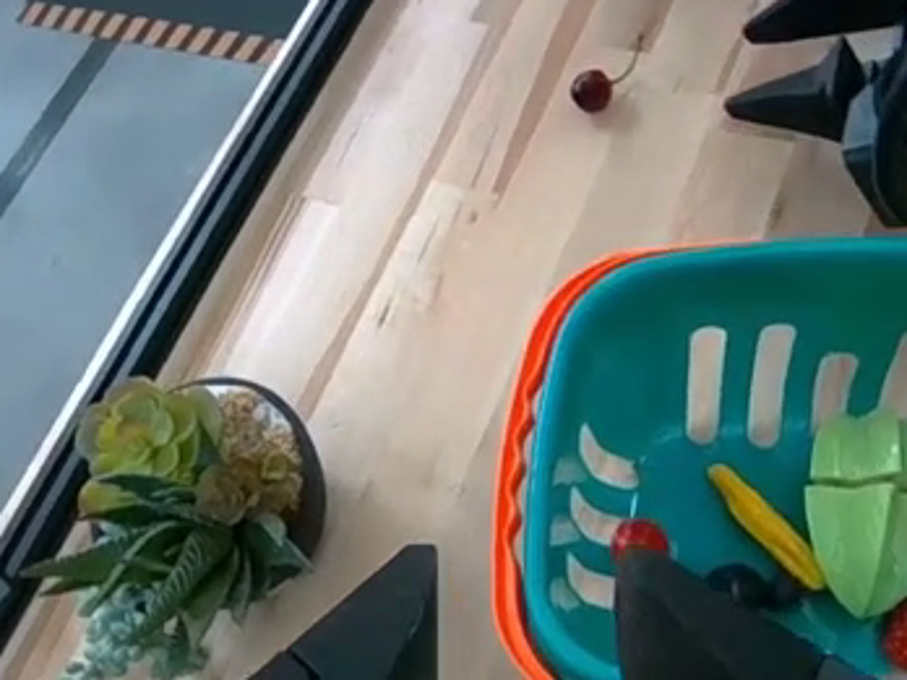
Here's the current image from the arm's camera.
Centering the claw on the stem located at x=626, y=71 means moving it 7.8 cm to the right and 9.0 cm up.
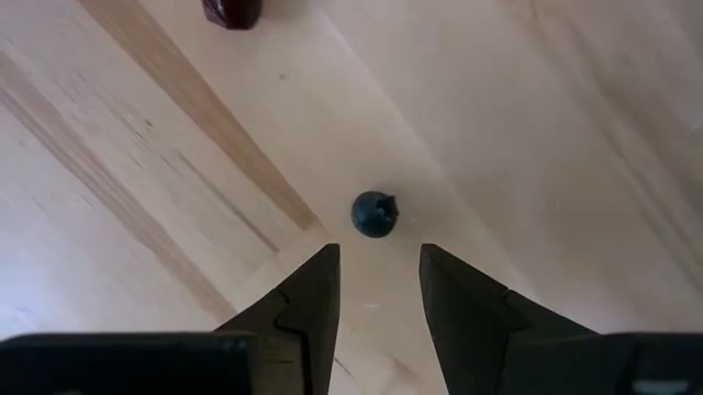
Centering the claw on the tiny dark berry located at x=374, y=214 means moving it 0.4 cm to the left and 1.2 cm up.
